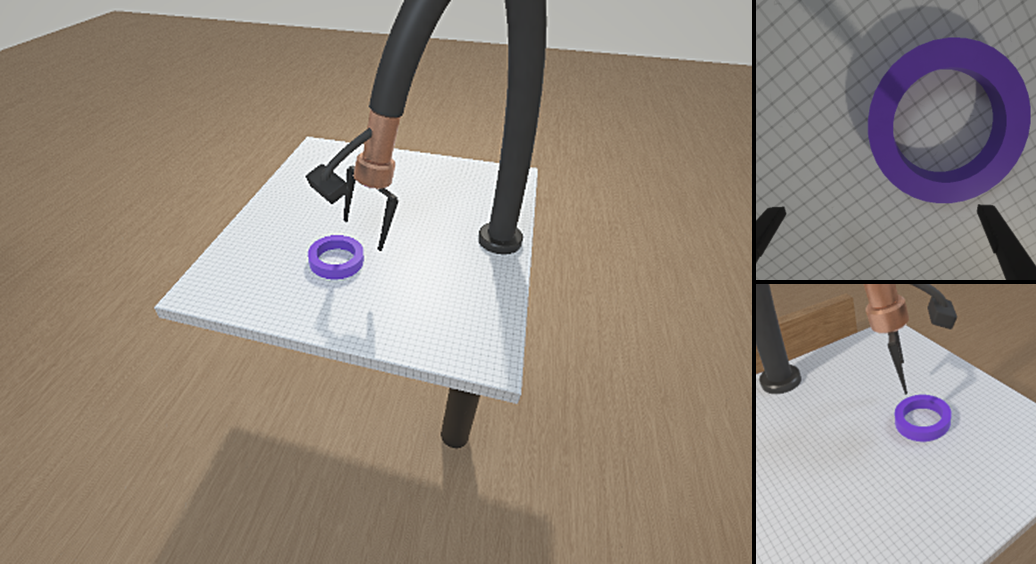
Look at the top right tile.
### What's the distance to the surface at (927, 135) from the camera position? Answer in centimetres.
Somewhere near 19.8 centimetres.

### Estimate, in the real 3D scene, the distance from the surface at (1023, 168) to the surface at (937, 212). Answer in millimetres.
Estimated: 78 millimetres.

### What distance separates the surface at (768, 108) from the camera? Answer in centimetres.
It's 19.1 centimetres away.

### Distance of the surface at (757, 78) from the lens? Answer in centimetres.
It's roughly 18.7 centimetres from the lens.

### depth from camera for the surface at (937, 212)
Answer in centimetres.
21.1 centimetres.

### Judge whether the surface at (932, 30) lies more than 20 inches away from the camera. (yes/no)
No.

